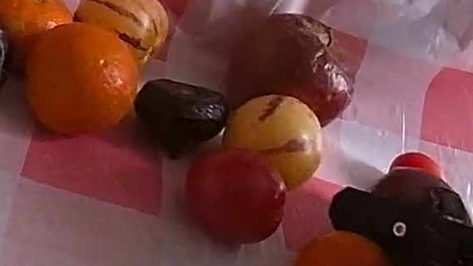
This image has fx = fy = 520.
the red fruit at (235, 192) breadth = 38 mm.
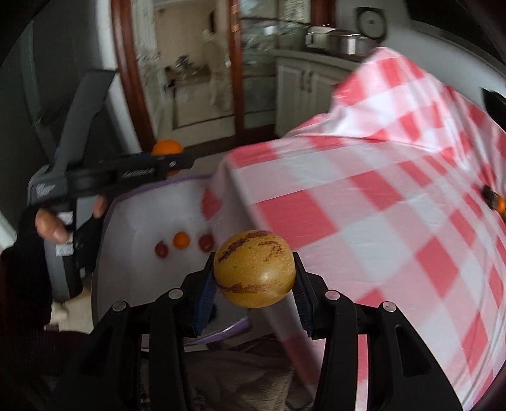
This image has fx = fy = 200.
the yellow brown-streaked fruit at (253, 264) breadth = 40 mm.
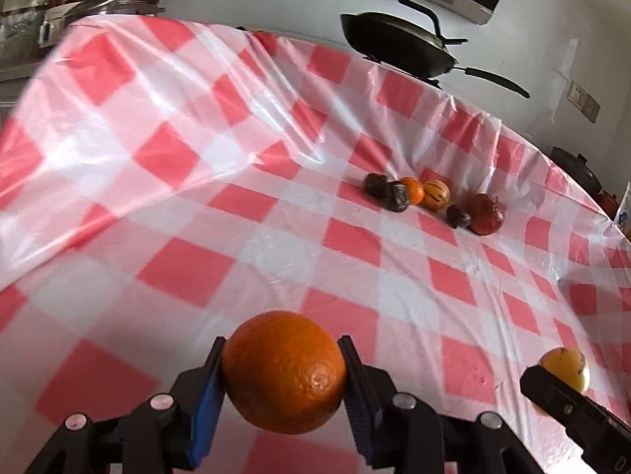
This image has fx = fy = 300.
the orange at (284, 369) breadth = 41 mm.
